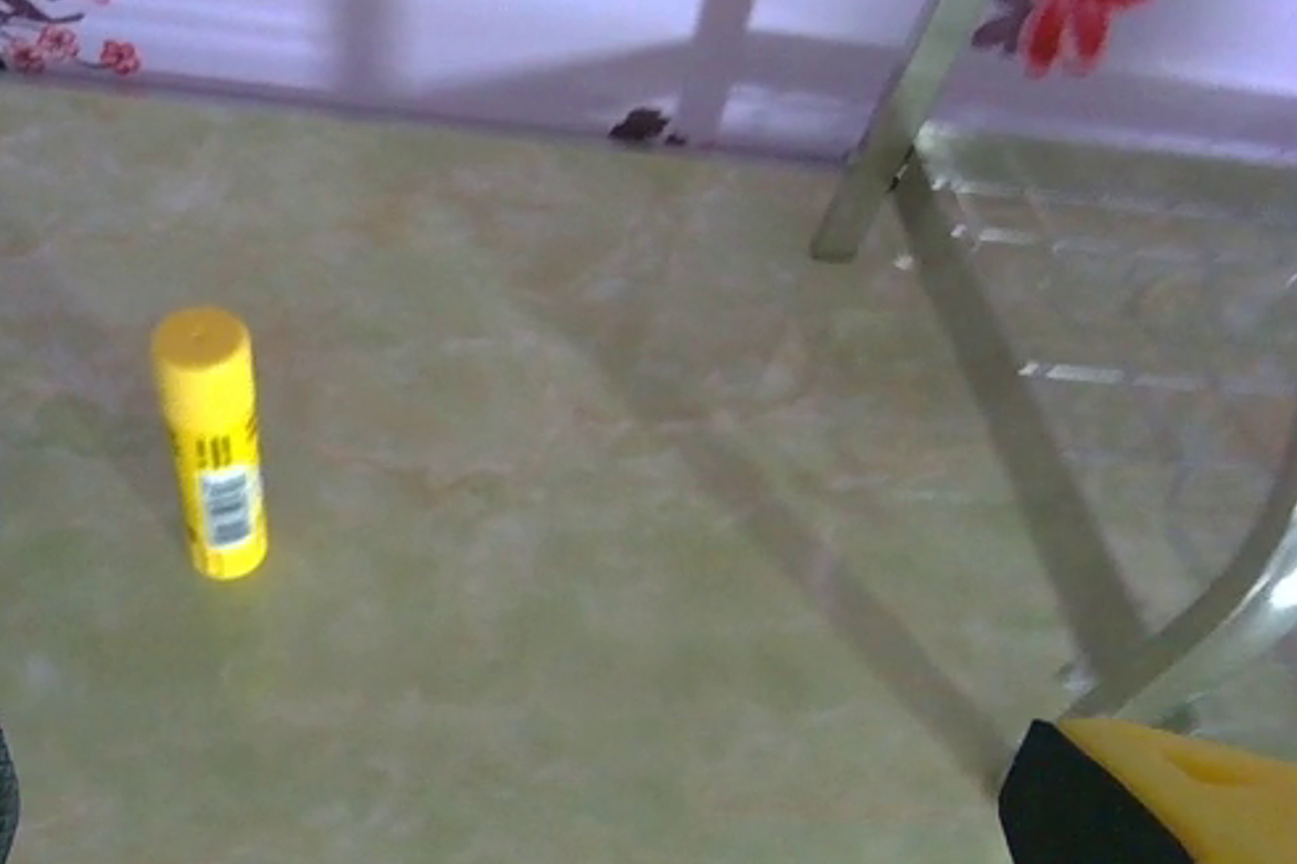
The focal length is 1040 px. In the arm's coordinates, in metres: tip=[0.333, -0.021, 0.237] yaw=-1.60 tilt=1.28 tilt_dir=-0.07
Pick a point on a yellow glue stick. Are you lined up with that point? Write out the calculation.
Yellow glue stick: pixel (212, 445)
Spot straight below the gripper: below the picture
Offset right in the picture ~ -0.069 m
Offset up in the picture ~ 0.146 m
Picture right, in the arm's axes = (cos(yaw), sin(yaw)) = (cos(-1.60), sin(-1.60)) = (-0.029, -1.000)
Picture up, in the arm's axes = (-sin(yaw), cos(yaw)) = (1.000, -0.029)
Move = offset right * picture right + offset up * picture up = -0.069 * (-0.029, -1.000) + 0.146 * (1.000, -0.029) = (0.148, 0.065) m
Goal = tip + move = (0.333, -0.021) + (0.148, 0.065) = (0.481, 0.044) m
Length of the move = sqrt(0.148**2 + 0.065**2) = 0.162 m
Lined up (within 0.02 m)? 0.162 >= 0.02, so no
